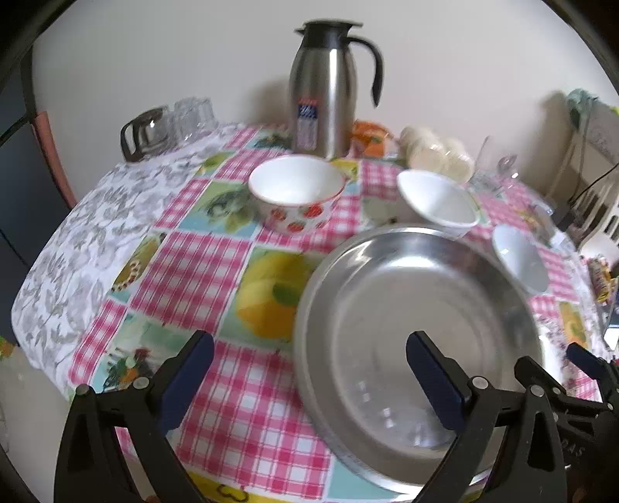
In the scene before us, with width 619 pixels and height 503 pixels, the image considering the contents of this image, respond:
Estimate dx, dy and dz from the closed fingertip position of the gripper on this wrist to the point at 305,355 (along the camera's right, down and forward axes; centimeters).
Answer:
(-0.2, 2.2, 1.5)

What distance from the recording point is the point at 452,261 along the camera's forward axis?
0.690ft

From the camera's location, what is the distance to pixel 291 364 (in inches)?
7.79

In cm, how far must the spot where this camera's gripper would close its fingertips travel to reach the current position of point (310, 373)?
3.5

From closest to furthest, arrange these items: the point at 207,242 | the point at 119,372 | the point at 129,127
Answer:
the point at 119,372
the point at 207,242
the point at 129,127

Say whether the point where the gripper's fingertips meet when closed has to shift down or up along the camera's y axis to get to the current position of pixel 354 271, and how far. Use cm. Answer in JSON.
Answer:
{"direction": "up", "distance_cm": 3.1}

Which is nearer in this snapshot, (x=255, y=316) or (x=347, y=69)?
(x=255, y=316)

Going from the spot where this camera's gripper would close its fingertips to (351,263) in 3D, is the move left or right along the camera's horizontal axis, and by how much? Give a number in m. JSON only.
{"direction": "right", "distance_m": 0.036}

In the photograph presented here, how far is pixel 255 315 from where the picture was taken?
0.741ft

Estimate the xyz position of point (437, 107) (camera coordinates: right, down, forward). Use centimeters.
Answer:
(32.8, -40.4, 43.8)

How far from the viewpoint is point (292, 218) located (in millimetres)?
249

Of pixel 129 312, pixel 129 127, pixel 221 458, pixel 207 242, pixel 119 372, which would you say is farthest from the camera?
pixel 129 127

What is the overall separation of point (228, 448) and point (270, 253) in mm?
210

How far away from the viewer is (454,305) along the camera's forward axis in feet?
0.663

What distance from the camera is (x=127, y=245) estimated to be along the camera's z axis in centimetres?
27.6

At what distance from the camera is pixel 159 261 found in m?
0.261

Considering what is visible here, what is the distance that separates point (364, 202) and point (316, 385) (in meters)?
0.275

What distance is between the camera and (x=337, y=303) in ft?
0.619

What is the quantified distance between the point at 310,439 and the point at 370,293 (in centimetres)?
13.6

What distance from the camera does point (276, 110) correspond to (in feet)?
1.739

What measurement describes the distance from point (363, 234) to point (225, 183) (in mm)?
264

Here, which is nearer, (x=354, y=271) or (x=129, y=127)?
(x=354, y=271)

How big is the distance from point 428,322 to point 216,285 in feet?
0.716

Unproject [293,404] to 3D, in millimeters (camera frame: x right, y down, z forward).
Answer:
(-12, 116, 174)

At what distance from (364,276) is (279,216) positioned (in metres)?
0.112

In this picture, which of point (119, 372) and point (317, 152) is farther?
point (317, 152)

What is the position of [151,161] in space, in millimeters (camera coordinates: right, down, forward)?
(-368, -245, 427)
